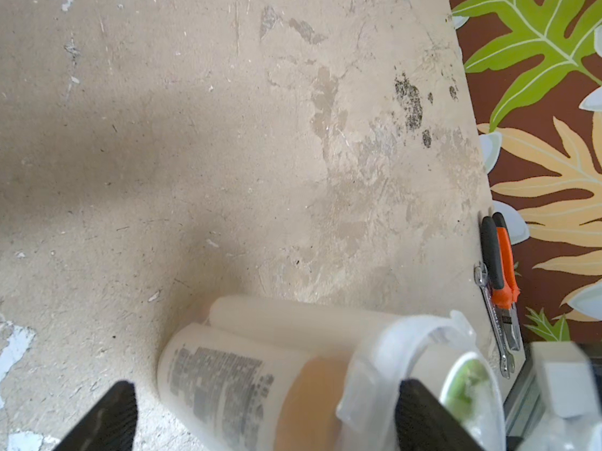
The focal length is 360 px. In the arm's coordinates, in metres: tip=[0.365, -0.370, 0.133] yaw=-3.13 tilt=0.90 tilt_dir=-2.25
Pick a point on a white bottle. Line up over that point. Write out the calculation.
White bottle: at (231, 398)
Where the gripper would land: (127, 337)
Gap right in the image ≈ 0.018 m
Gap up in the image ≈ -0.013 m
Image right, in the arm's axes = (cos(yaw), sin(yaw)) = (cos(-3.13), sin(-3.13)) = (-1.000, -0.012)
Image up, in the arm's axes = (-sin(yaw), cos(yaw)) = (0.012, -1.000)
Move = gap right × image right + gap up × image up = 0.018 × (-1.000, -0.012) + (-0.013) × (0.012, -1.000) = (-0.018, 0.013) m
Goal = tip + move = (0.365, -0.370) + (-0.018, 0.013) = (0.347, -0.357) m
Length of the move = √((-0.018)² + 0.013²) = 0.022 m
Lined up before moving (within 0.02 m)? 0.022 ≥ 0.02, so no
